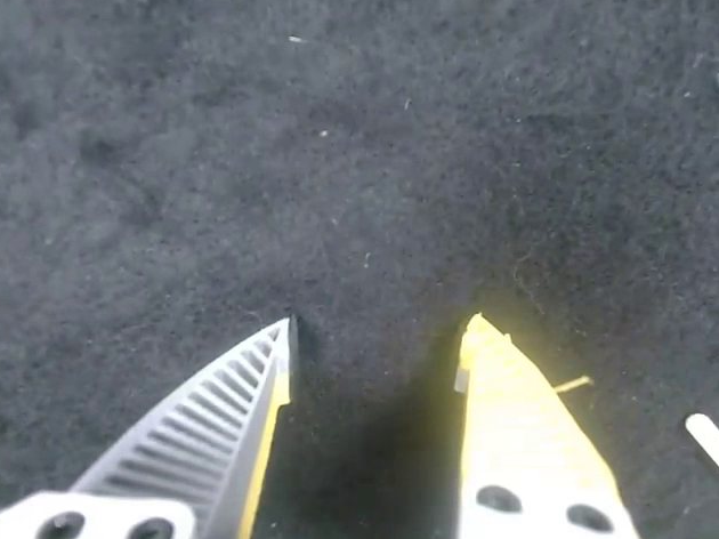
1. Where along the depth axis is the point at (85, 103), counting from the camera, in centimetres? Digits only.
11.2
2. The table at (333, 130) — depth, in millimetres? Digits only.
106
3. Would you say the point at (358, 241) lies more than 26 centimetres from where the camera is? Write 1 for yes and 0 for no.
0
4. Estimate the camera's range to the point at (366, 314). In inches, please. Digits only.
4.5
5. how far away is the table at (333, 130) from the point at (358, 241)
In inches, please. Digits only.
0.9
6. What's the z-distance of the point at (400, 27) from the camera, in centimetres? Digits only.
10.3
